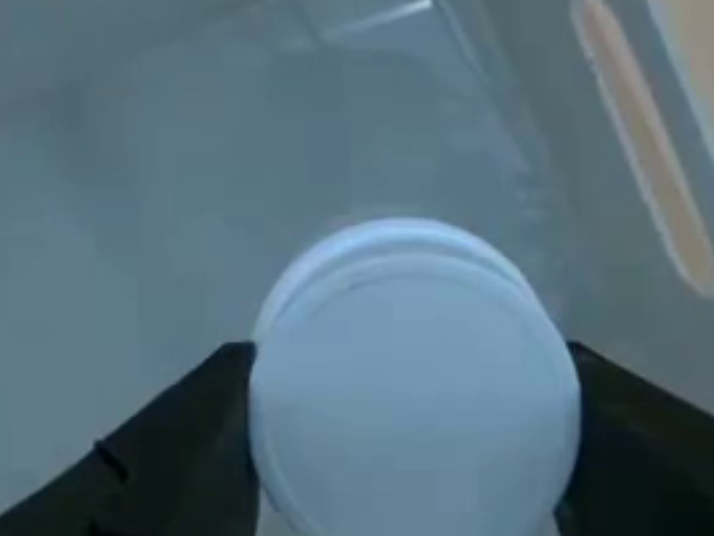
**Would you say the white cap at column 415, row 346 lies more than 20 centimeters from where the camera is?**
No

**What is the depth separation between the white pill bottle at column 415, row 399 and point column 564, row 197, the farther of the two in centimeters?**
12.1

**What distance is point column 205, row 118 from the camera at in centimeters?**
20.6

**Judge whether point column 357, row 447 lies more than 4 centimeters away from the camera.**
Yes

**Find the depth of point column 57, row 115. (in centimeters)**
20.6

**Would you say point column 625, row 441 lies more than 5 centimeters from where the camera is?**
Yes

**Is point column 160, row 476 in excess of 3.6 centimeters from the lens?**
Yes

**Not the pixel distance, the real one: how far is point column 57, row 115 from the white cap at column 415, row 346 in centimeters?**
14.9

